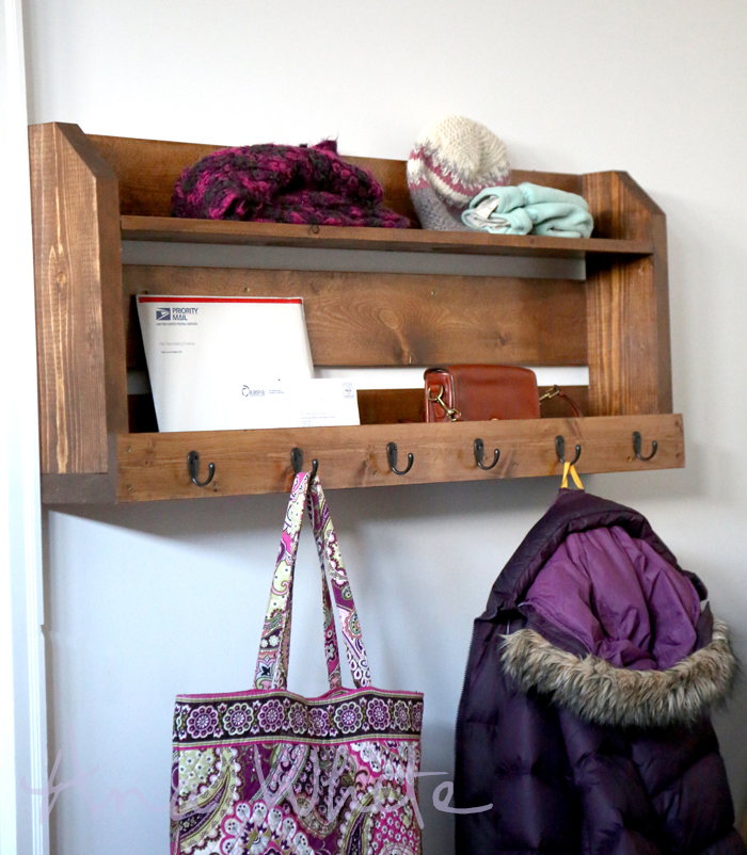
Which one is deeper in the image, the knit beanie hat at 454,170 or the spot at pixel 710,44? the spot at pixel 710,44
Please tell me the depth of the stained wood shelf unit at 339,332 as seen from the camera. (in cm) approx. 236.8cm
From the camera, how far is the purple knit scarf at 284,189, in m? approx. 2.200m
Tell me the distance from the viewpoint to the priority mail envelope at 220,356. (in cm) approx. 225.0cm
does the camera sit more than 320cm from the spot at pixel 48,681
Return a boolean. false
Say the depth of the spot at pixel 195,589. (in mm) approx. 2302mm
